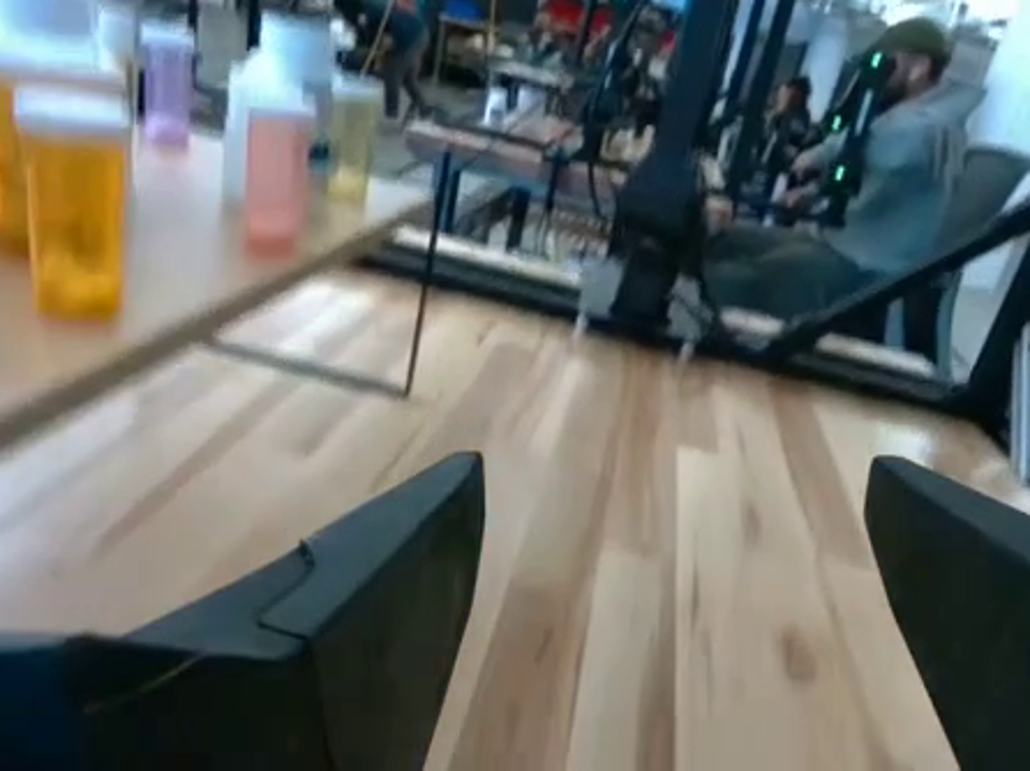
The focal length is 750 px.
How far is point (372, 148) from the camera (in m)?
0.426
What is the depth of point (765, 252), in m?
0.762
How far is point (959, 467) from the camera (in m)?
0.653
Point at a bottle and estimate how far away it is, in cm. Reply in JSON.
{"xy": [72, 123], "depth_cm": 20.0}
